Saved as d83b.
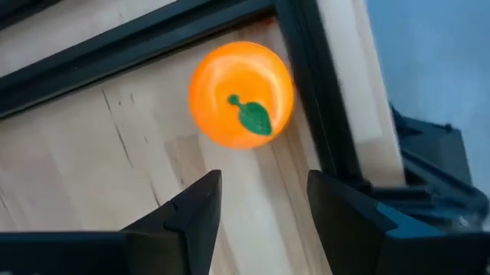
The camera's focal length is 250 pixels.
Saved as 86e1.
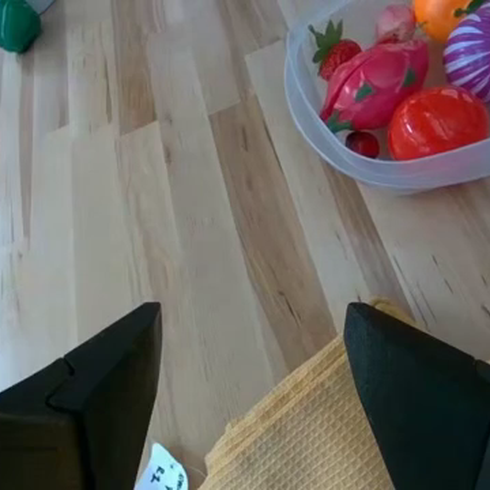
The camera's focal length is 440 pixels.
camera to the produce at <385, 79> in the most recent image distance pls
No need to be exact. ~27 cm
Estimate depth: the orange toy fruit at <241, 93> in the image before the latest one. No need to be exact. ~11 cm
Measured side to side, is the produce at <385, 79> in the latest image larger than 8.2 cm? No
